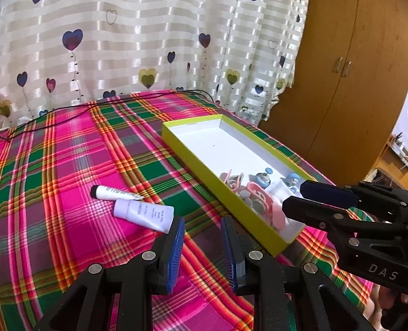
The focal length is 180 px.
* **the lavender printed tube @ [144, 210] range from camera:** 19.0 centimetres.
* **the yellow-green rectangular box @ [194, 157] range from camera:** 26.0 centimetres.
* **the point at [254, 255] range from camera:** 7.5 centimetres.
